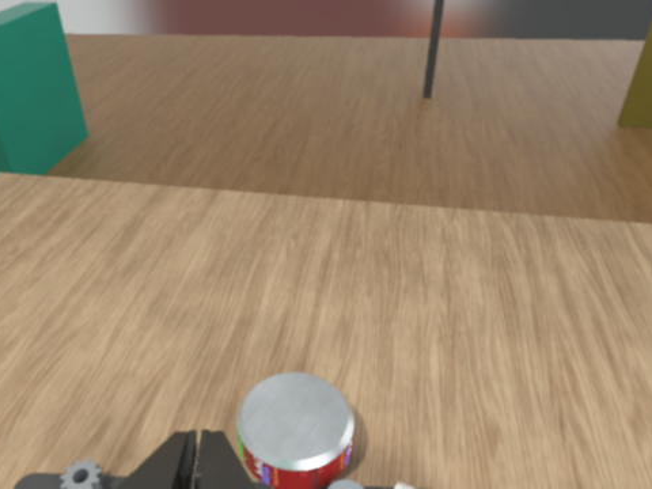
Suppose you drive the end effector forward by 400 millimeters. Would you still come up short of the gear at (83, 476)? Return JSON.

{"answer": false}

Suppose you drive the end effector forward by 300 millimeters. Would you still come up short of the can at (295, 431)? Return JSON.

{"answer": false}

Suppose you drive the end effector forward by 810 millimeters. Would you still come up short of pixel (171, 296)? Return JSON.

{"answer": false}

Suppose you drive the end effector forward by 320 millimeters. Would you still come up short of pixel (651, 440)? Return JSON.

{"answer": false}

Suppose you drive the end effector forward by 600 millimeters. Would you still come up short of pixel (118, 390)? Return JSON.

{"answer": false}

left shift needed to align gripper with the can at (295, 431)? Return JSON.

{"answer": false}

